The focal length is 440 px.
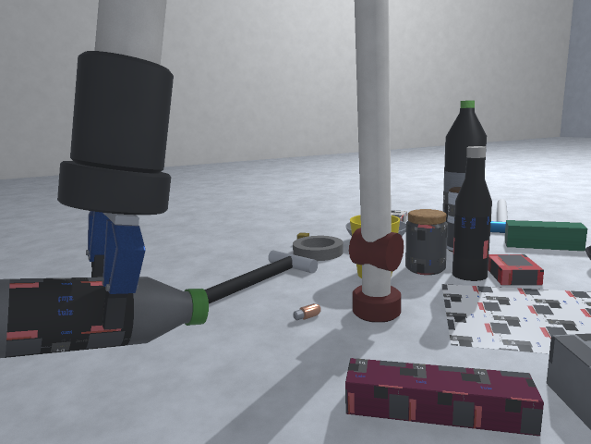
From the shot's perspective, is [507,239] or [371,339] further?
[507,239]

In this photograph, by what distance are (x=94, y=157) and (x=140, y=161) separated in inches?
1.11

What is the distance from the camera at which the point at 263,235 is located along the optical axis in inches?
44.23

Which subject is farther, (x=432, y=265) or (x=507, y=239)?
(x=507, y=239)

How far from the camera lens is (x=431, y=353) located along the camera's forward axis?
54.7cm

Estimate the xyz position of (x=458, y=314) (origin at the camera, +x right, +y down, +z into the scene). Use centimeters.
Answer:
(24.3, 13.7, 64.8)

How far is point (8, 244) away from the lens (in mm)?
1149

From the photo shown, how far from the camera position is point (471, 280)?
2.522 feet

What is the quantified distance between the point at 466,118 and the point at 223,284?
642 millimetres

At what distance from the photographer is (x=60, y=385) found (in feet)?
1.699

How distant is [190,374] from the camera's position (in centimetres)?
52.8

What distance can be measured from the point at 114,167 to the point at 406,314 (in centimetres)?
49.8

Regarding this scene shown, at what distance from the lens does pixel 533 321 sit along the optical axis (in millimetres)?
616

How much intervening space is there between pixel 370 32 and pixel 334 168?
1.838 metres

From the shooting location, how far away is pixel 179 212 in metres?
1.450

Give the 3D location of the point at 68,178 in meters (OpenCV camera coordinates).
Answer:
(-0.147, -0.028, 0.283)

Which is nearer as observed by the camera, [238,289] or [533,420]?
[533,420]
